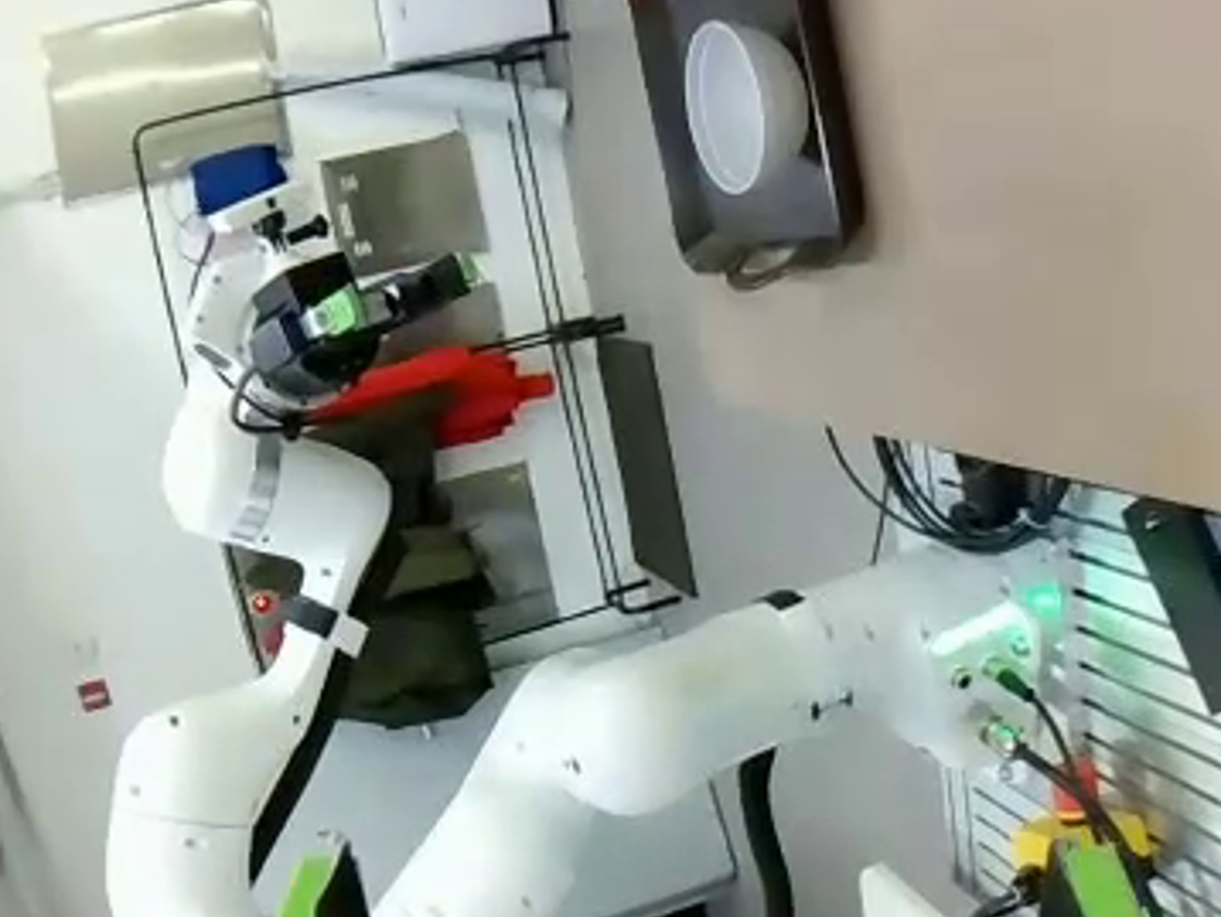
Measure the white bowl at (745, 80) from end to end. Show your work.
Physical size ≈ 10.2 cm
Endpoints: (748, 28), (748, 189)
Apparent size = 189 - 28 = 161 px
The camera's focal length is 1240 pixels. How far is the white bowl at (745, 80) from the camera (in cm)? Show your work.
Depth = focal length * physical size / apparent size = 1240 * 10.2 / 161 = 78.6 cm
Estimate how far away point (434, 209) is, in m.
3.985
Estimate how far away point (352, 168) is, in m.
3.868
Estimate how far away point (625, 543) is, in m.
4.375
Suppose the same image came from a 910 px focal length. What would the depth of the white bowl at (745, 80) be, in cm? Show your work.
Depth = focal length * physical size / apparent size = 910 * 10.2 / 161 = 57.7 cm
